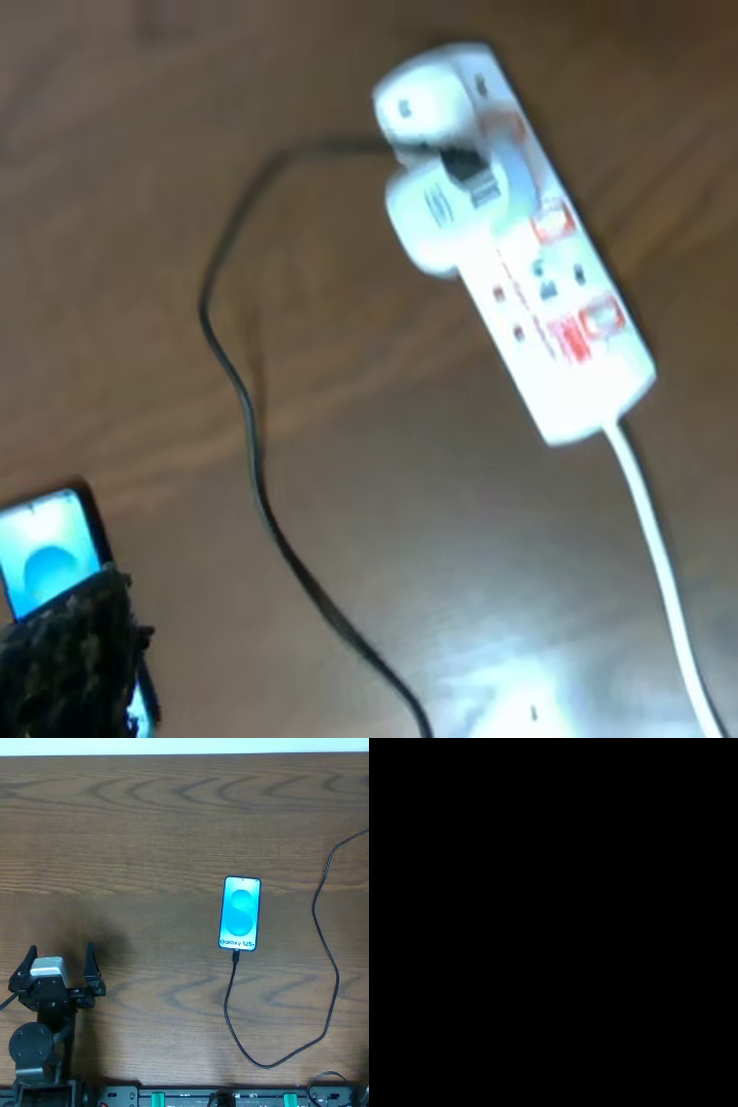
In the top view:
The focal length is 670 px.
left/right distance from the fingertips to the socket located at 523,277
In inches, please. 1.5 inches to the right.
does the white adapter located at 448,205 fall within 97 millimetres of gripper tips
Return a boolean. False
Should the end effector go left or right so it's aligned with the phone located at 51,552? Left.
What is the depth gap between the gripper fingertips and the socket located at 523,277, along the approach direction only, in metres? 0.246 metres.
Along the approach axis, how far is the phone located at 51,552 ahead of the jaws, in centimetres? 24.8 centimetres.
